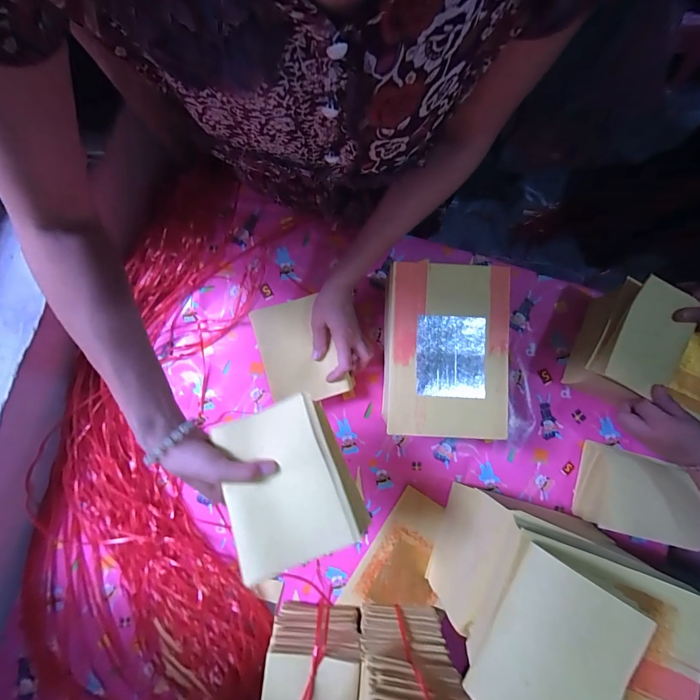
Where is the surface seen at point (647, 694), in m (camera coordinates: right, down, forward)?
(0.325, 0.376, 0.388)

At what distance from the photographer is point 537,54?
26.7 cm

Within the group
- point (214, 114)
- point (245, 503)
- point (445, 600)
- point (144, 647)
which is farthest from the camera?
point (144, 647)

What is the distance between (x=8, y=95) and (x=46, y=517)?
601 millimetres

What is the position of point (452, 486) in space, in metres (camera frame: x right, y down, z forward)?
(0.168, 0.225, 0.585)

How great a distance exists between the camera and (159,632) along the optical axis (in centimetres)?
54.2

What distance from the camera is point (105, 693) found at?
538 mm

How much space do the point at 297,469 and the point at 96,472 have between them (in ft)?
1.280

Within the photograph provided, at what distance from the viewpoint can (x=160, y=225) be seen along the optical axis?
57.3 cm

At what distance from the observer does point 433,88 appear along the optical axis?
24.1 cm

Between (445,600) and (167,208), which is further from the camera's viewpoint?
(167,208)

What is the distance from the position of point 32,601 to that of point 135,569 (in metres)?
0.174

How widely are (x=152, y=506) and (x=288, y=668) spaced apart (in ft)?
0.985

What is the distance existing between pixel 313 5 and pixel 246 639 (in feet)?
2.409

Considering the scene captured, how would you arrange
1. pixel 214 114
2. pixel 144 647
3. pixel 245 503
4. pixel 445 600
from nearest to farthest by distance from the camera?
pixel 214 114, pixel 245 503, pixel 445 600, pixel 144 647

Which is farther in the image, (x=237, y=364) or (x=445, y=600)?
(x=237, y=364)

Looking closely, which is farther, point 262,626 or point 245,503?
point 262,626

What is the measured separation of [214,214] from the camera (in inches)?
23.84

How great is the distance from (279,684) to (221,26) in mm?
647

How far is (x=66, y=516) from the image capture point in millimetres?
558

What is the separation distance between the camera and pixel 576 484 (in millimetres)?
585

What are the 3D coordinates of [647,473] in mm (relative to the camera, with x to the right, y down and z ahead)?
(460, 190, 549)

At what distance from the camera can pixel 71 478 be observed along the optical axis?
0.545 meters
